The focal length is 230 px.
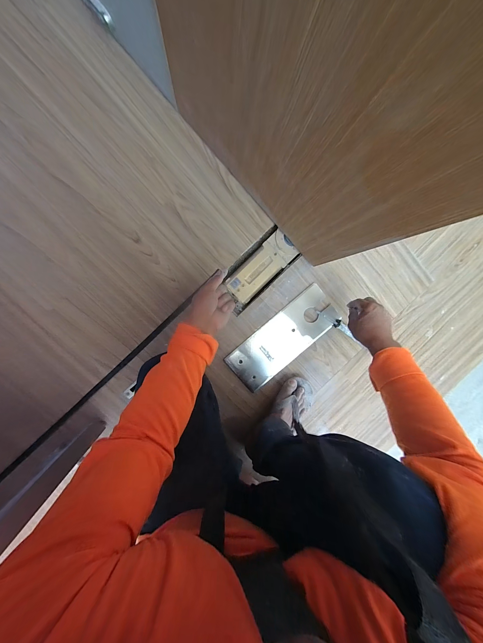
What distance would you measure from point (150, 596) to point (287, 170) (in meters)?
0.541

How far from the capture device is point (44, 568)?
0.168 m

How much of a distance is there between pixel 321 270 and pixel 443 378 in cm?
50.4

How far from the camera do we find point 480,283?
0.668m

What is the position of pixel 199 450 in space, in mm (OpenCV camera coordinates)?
(-87, 265, 470)

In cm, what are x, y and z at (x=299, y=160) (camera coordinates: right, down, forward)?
(8.8, -24.6, 35.0)

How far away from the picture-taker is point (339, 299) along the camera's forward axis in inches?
24.94

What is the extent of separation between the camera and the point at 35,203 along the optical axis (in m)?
0.535

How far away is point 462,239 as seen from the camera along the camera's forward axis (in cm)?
65.4

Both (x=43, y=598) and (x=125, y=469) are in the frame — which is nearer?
(x=43, y=598)

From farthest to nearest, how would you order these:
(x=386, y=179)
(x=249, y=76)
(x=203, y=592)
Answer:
(x=249, y=76)
(x=386, y=179)
(x=203, y=592)

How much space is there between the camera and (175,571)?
20.4 cm

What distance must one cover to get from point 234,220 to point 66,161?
0.403 m

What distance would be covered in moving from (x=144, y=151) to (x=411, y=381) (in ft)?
2.426

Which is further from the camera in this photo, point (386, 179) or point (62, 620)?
point (386, 179)

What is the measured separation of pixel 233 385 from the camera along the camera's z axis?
2.048ft

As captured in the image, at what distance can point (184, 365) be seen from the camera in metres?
0.406

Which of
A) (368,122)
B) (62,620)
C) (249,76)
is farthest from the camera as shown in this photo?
(249,76)

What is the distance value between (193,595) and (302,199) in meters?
0.524

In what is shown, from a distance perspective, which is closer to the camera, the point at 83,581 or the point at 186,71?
the point at 83,581

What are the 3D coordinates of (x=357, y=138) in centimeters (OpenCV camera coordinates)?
(13.2, -20.9, 26.1)

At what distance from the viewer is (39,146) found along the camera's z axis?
1.709 ft

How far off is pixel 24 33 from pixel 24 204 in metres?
0.345
